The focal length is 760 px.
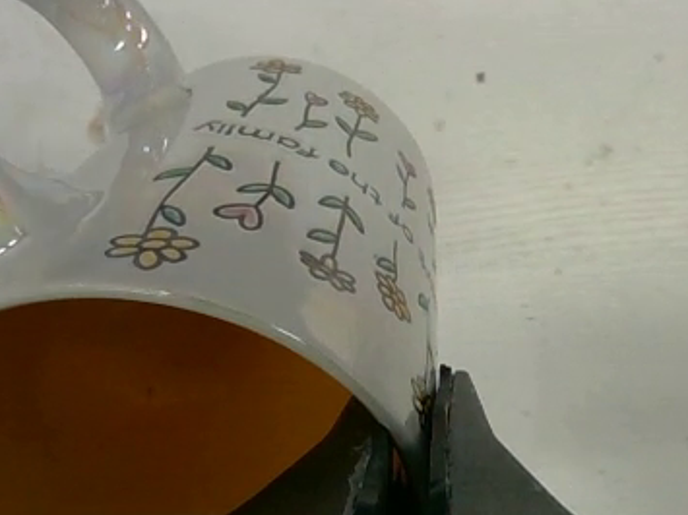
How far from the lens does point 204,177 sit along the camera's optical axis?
0.132 m

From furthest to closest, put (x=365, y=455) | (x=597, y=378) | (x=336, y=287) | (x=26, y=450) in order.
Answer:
(x=597, y=378) → (x=26, y=450) → (x=336, y=287) → (x=365, y=455)

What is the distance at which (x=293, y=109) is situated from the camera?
162 mm

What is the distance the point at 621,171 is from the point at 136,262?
26.5 centimetres

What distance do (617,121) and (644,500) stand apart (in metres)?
0.172

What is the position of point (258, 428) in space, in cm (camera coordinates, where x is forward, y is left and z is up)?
(16.8, 1.8, -3.8)

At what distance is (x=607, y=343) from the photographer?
323 millimetres

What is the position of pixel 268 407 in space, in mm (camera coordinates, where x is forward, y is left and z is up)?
(169, 16, -33)

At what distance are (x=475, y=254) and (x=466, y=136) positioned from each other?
5.2 centimetres

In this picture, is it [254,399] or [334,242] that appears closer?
[334,242]

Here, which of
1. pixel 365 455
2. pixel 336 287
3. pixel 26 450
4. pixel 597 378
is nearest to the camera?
pixel 365 455

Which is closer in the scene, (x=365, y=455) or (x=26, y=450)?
(x=365, y=455)

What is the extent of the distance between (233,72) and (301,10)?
17.4 centimetres

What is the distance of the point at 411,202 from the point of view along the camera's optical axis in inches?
6.41

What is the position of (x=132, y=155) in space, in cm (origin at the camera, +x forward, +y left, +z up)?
(14.1, 3.7, 1.8)

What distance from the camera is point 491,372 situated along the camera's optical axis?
0.326 metres

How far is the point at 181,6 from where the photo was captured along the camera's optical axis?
13.22 inches

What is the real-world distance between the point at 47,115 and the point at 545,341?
232 millimetres

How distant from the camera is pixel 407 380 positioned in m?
0.123

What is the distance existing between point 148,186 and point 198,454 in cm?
6.6

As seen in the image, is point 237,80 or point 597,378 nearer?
point 237,80

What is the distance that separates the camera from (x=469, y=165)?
1.076 ft

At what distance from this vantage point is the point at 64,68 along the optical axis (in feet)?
1.109
